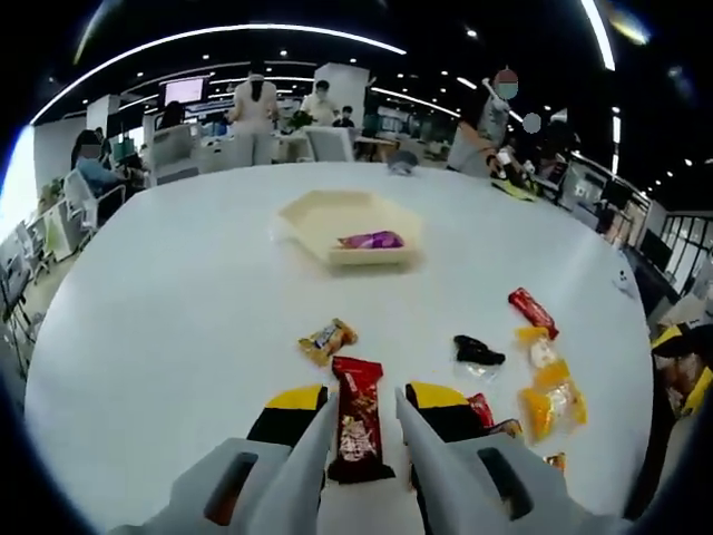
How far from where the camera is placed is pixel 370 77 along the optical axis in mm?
4060

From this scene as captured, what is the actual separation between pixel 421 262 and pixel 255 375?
238 millimetres

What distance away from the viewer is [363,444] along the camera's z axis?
111 mm

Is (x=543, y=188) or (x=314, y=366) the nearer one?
(x=314, y=366)

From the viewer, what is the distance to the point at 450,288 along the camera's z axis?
26.7 centimetres

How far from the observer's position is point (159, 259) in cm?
24.3

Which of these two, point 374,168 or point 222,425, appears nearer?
point 222,425

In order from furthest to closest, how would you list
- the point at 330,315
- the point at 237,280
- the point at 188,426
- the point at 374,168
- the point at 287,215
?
the point at 374,168
the point at 287,215
the point at 237,280
the point at 330,315
the point at 188,426

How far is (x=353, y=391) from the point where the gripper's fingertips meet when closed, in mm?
32

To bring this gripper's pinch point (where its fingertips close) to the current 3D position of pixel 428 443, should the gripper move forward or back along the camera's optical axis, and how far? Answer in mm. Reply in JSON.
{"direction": "back", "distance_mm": 68}

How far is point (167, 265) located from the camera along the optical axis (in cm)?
23.4

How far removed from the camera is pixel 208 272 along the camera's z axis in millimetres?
236

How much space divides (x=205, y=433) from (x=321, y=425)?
0.346 ft

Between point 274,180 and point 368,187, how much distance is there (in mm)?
255

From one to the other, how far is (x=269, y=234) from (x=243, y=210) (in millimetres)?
127

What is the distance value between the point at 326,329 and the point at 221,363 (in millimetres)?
92

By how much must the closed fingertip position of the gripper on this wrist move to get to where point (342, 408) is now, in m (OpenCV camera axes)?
(-0.010, 0.033, 0.007)

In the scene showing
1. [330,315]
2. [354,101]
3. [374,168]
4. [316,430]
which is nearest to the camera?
[316,430]

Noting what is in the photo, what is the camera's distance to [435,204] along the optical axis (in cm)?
54.4

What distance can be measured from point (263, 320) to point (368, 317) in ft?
0.314

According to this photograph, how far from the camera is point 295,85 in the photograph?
14.139 feet

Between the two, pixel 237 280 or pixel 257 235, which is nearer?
pixel 237 280

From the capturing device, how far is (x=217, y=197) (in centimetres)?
44.1

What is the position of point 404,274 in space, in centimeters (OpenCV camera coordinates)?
(5.1, -0.1, 27.8)

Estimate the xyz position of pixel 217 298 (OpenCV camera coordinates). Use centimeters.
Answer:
(-14.6, 2.3, 20.7)

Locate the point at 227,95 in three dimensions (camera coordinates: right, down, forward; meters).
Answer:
(-3.120, -4.179, 3.609)

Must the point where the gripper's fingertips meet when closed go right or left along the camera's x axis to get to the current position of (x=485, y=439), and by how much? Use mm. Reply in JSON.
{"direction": "right", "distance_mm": 40}
